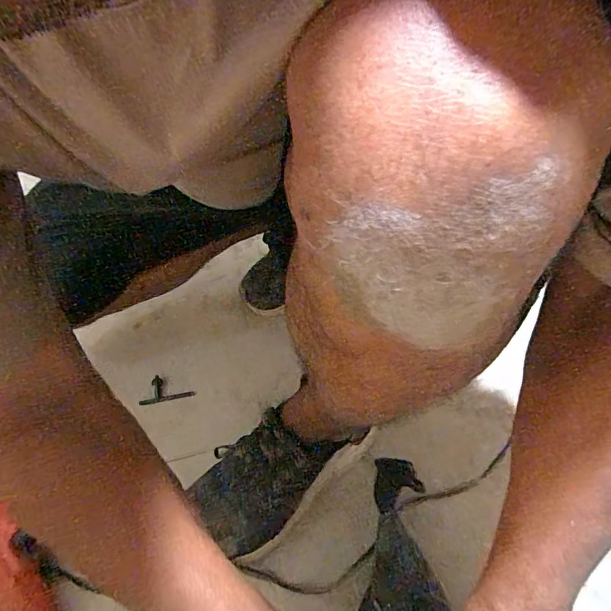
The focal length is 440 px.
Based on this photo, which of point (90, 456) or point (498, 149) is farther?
point (90, 456)

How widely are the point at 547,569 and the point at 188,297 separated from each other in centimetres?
58.9

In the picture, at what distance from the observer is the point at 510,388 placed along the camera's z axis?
568mm

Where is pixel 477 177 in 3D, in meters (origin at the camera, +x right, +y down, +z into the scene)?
(0.049, -0.036, 0.125)

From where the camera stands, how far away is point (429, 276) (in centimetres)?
14.3

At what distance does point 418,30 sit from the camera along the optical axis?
4.76 inches

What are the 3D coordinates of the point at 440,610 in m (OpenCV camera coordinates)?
(0.124, 0.281, 0.406)

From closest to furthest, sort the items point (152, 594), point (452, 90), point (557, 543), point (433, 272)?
1. point (452, 90)
2. point (433, 272)
3. point (557, 543)
4. point (152, 594)

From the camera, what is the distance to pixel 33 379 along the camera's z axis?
0.29 metres

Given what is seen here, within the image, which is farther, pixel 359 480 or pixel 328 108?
pixel 359 480

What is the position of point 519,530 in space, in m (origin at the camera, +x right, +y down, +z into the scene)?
(0.134, 0.141, 0.277)

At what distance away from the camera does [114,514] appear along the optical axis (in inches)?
11.75

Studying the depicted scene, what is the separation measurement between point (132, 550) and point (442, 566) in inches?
13.11

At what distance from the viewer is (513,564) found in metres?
0.28

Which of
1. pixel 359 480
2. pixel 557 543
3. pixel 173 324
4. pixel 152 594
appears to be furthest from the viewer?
pixel 173 324

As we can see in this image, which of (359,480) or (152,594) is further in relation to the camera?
(359,480)

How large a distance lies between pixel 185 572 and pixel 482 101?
333 mm

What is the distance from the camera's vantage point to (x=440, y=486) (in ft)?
1.73

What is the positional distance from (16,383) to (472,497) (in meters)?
0.48

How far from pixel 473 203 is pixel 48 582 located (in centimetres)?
57.8

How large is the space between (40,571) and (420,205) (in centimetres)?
56.8

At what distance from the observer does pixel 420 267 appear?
0.14m

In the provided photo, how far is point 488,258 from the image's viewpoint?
13.9 centimetres
